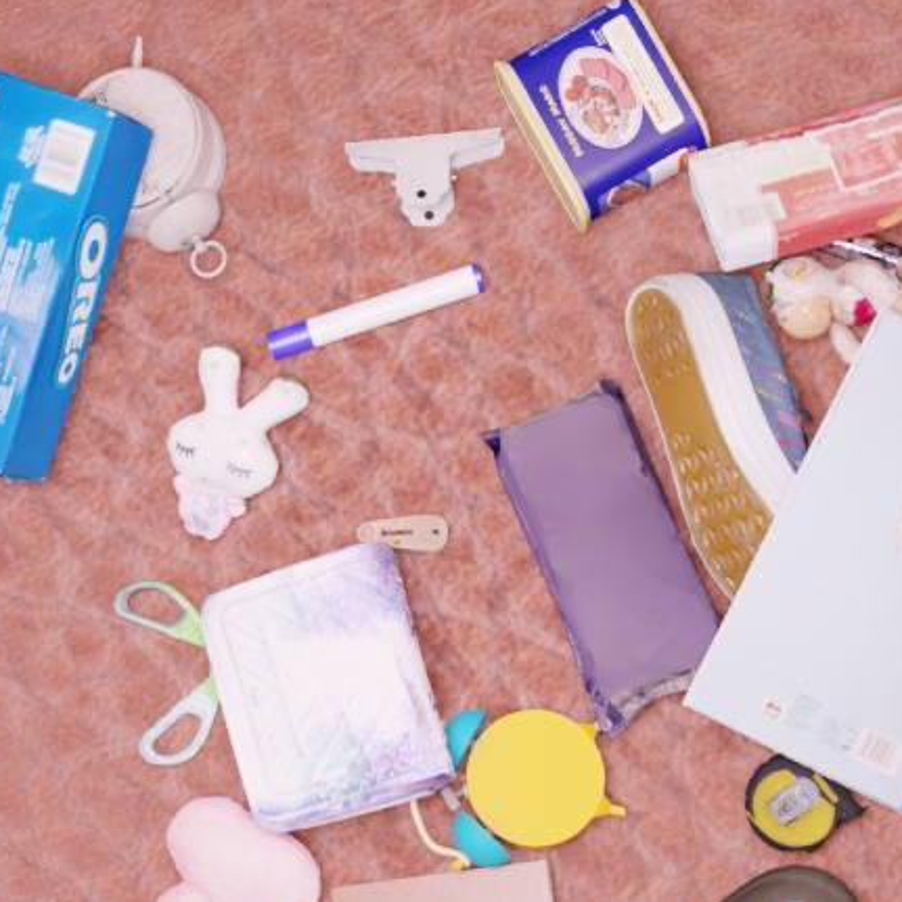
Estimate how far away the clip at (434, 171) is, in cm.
123.1
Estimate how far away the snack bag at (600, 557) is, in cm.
117.7
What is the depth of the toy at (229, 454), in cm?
123.5
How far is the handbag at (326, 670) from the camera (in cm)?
118.7
